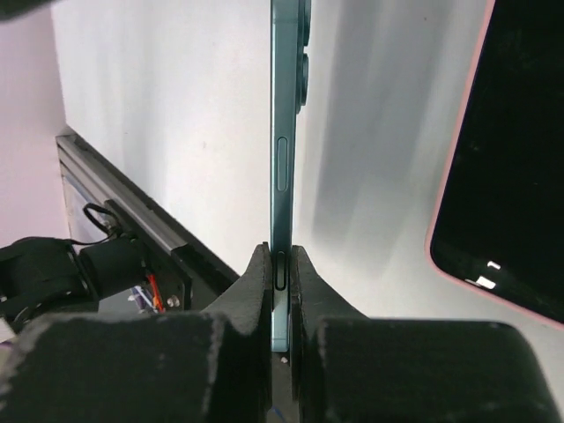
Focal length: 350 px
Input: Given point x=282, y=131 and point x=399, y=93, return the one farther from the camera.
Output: point x=399, y=93
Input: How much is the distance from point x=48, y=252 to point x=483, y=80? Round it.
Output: 0.39 meters
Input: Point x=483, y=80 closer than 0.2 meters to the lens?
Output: yes
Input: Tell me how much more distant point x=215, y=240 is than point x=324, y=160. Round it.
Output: 0.11 meters
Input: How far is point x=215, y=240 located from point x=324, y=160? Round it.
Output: 0.15 meters
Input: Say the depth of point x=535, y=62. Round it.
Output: 0.12 meters
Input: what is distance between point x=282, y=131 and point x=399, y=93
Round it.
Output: 0.09 meters
